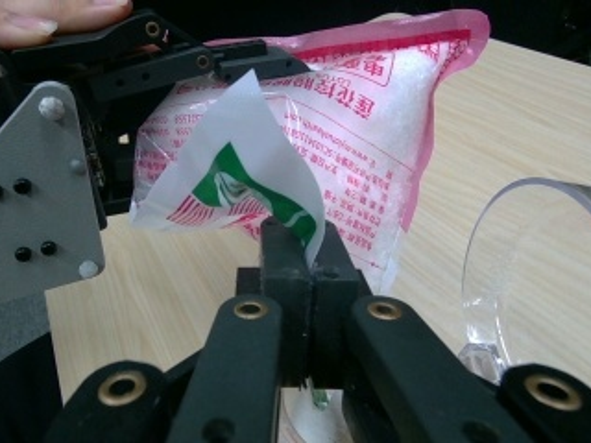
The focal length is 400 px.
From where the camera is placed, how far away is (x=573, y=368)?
9.90 inches

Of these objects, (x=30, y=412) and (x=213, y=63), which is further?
(x=30, y=412)

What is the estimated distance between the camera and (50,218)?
106 mm

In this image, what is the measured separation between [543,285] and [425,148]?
0.183 metres

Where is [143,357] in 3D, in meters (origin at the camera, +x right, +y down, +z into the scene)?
(-0.115, 0.102, 0.292)

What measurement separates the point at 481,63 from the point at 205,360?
0.540m

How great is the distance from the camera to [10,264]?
107mm

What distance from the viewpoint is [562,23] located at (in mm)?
1449

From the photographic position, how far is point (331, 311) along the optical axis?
82 millimetres

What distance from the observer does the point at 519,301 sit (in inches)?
11.21

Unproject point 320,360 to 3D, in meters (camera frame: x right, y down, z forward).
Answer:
(0.005, 0.029, 0.084)

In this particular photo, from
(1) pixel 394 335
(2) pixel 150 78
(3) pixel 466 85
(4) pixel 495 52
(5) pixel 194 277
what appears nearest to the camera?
(1) pixel 394 335

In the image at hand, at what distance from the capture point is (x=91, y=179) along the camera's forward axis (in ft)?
0.368

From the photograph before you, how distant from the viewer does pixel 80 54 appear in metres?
0.131

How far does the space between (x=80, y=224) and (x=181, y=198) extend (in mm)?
32

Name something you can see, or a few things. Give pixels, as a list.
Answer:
- clear round lid [558,285]

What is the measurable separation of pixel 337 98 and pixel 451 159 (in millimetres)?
268

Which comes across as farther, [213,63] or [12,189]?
[213,63]
